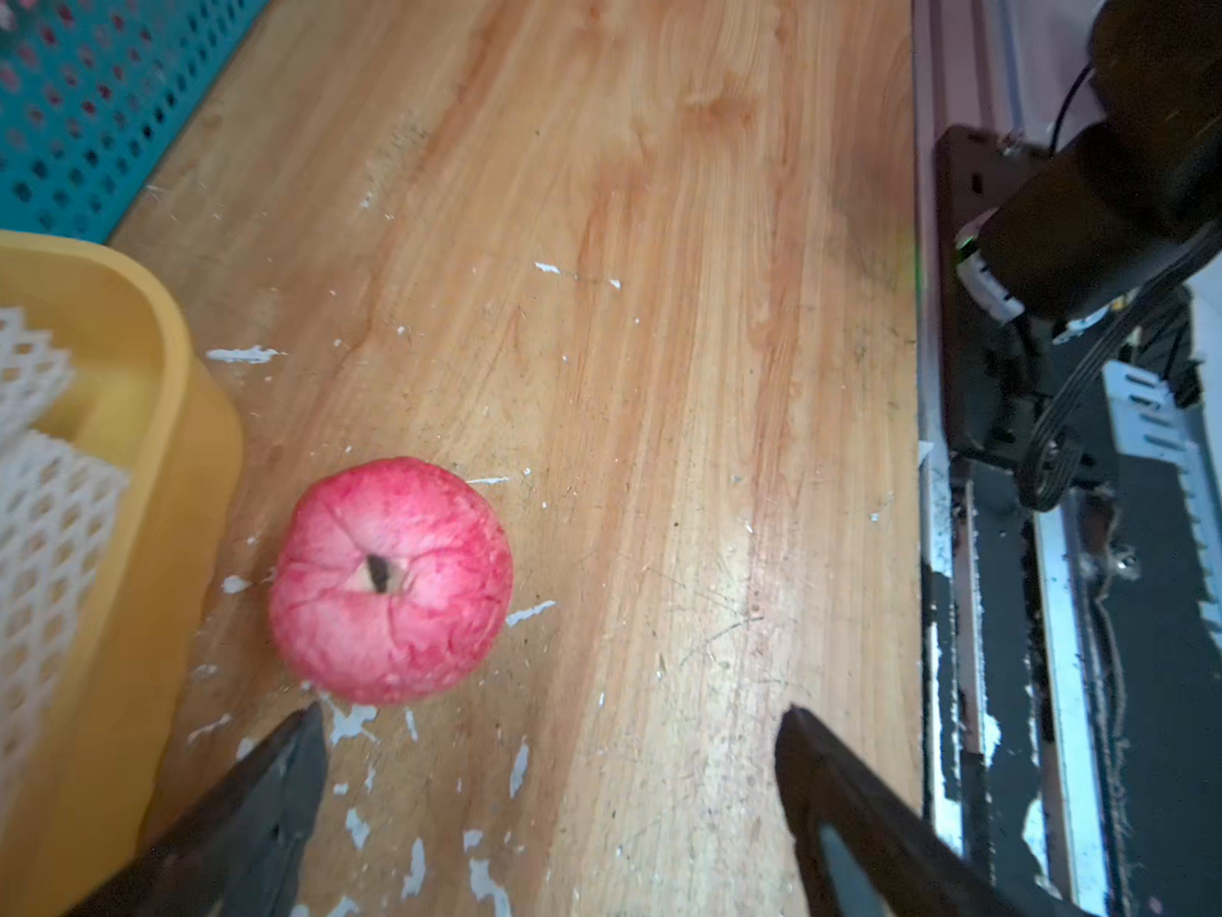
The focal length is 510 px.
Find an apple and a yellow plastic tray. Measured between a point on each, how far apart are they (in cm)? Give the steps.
Apple: pixel (391, 590), depth ≈ 13.0 cm
Yellow plastic tray: pixel (147, 609), depth ≈ 13.7 cm
Offset across the image ≈ 6.8 cm
Depth offset = 13.7 - 13.0 = 0.7 cm
Total distance = √(offset across the image² + depth offset²) = √(6.8² + 0.7²) = 6.8 cm
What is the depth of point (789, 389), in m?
0.232
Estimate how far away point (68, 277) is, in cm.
16.2
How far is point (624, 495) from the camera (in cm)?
20.8
